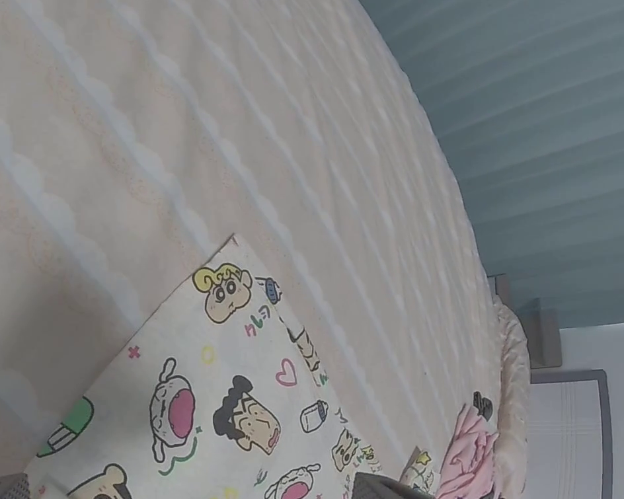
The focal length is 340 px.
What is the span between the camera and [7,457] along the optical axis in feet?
0.301

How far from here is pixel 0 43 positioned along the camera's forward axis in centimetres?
14.0

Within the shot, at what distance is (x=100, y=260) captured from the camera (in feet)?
0.529

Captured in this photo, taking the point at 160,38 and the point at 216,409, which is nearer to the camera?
the point at 216,409

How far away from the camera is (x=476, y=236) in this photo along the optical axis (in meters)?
1.577

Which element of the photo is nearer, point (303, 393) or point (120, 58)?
point (120, 58)

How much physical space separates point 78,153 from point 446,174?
3.357 feet

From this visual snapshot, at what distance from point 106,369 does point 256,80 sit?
312 millimetres

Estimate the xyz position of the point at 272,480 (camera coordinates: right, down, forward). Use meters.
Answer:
(-0.020, 0.172, 0.224)

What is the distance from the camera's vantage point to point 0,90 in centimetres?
13.5

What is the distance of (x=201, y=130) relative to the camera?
25.6 centimetres

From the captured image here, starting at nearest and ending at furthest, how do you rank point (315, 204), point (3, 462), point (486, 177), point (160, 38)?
point (3, 462) < point (160, 38) < point (315, 204) < point (486, 177)

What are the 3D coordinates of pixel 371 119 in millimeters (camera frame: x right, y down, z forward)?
(107, -217, 598)

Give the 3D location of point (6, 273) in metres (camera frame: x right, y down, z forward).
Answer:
(-0.140, 0.006, 0.118)

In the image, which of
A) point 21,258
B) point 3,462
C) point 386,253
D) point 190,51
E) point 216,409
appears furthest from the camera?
point 386,253

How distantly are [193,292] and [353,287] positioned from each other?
0.216 metres

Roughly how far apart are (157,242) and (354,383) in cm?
25.1

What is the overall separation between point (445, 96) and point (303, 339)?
4.211 ft

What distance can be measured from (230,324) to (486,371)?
3.243ft

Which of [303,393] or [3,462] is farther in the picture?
[303,393]

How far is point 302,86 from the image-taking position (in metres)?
0.423

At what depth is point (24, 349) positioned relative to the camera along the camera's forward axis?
11.5cm

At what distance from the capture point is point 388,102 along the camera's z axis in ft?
2.384
